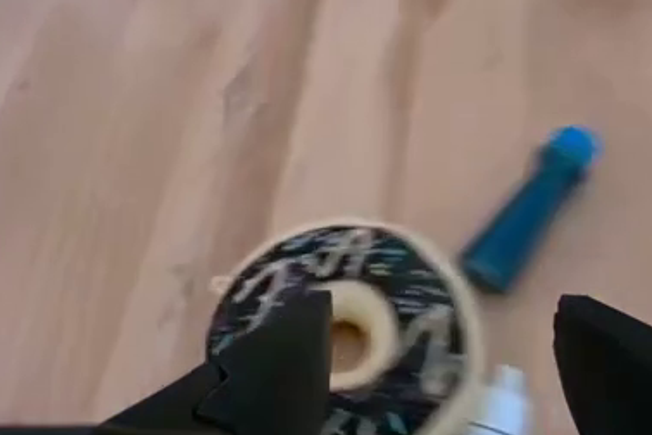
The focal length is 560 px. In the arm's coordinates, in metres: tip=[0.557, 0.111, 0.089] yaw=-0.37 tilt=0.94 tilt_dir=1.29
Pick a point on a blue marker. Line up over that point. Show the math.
Blue marker: pixel (497, 254)
Where the gripper would land: (448, 374)
Offset right in the picture ≈ 0.017 m
Offset up in the picture ≈ 0.040 m
Picture right, in the arm's axes = (cos(yaw), sin(yaw)) = (cos(-0.37), sin(-0.37)) = (0.932, -0.362)
Picture up, in the arm's axes = (-sin(yaw), cos(yaw)) = (0.362, 0.932)
Move = offset right × picture right + offset up × picture up = 0.017 × (0.932, -0.362) + 0.040 × (0.362, 0.932) = (0.030, 0.031) m
Target = tip + move = (0.557, 0.111) + (0.030, 0.031) = (0.587, 0.142) m
Distance to move = √(0.030² + 0.031²) = 0.043 m
Already lined up (within 0.02 m)? 0.043 ≥ 0.02, so no
